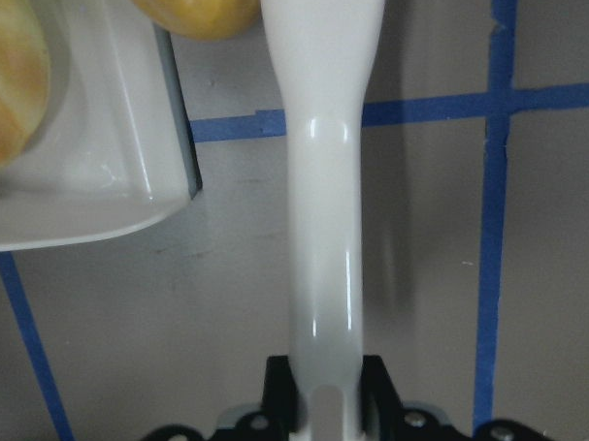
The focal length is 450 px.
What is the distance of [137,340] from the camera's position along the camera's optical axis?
0.783 ft

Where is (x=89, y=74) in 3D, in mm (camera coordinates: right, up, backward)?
(-88, 63, -191)

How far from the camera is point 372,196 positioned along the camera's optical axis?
204 millimetres

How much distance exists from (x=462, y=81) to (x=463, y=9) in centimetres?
2.8

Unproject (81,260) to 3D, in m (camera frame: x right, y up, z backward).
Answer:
(-0.106, -0.020, -0.224)

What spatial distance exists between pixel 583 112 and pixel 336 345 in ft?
0.47

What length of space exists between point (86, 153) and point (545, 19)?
0.660 ft

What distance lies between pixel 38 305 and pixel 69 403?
0.06 m

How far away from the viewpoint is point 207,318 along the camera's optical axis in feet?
0.76

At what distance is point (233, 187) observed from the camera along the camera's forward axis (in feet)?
0.68

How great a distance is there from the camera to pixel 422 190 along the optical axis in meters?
0.20

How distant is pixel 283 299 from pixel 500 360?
0.377ft

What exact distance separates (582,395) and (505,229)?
0.355ft

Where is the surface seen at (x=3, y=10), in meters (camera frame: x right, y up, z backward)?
(-0.108, 0.078, -0.165)

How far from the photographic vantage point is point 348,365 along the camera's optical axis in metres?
0.14

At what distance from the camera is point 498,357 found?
0.751 feet

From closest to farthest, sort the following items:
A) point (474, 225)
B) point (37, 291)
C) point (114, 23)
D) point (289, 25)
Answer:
point (289, 25) → point (114, 23) → point (474, 225) → point (37, 291)

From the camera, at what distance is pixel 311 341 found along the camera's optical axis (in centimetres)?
14.1

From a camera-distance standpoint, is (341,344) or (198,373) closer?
(341,344)

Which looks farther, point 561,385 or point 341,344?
point 561,385

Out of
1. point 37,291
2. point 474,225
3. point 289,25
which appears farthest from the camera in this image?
point 37,291

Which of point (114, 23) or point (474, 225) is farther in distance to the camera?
point (474, 225)

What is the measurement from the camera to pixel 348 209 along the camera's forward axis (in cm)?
14.1
